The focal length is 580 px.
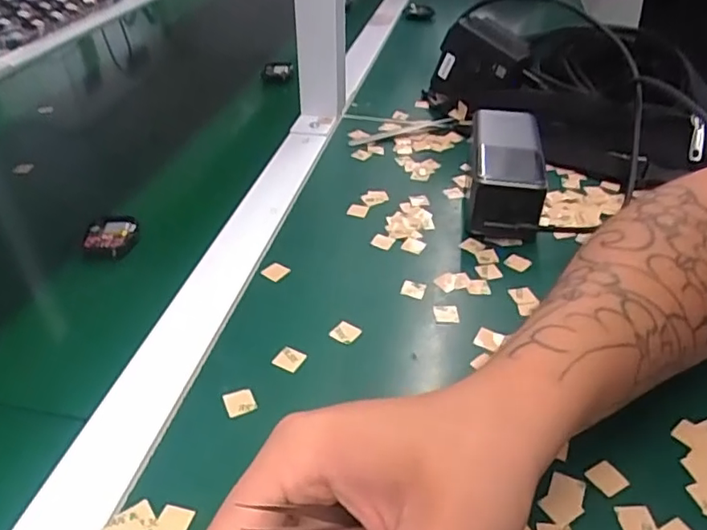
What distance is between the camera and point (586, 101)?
22.79 inches

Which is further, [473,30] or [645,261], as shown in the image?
[473,30]

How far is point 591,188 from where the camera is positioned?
0.506m

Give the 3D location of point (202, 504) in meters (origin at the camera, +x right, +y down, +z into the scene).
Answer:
(-0.070, 0.110, 0.269)

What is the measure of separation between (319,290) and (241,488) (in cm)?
21.2

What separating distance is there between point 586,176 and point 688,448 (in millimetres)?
282

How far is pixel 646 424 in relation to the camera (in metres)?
0.312

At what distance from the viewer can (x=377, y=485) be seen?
186 millimetres

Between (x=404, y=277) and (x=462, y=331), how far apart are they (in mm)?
63

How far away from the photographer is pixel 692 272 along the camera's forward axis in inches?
11.40

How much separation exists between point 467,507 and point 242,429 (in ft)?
0.504

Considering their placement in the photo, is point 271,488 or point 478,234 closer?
point 271,488

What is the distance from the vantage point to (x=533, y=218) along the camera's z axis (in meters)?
0.435

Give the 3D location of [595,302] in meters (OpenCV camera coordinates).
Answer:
(0.111, 0.017, 0.267)

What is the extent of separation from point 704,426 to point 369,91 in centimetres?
49.8

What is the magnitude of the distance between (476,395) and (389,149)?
1.268 ft

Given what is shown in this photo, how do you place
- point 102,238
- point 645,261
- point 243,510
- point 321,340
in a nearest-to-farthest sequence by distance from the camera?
point 243,510, point 645,261, point 321,340, point 102,238

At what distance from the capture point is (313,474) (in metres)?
0.186

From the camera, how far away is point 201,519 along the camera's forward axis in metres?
0.264

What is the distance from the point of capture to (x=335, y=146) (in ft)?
1.857

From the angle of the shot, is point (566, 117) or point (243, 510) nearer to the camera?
point (243, 510)

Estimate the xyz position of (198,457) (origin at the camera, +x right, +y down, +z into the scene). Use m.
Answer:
(-0.078, 0.096, 0.292)

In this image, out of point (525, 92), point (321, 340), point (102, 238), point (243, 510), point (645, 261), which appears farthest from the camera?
point (525, 92)
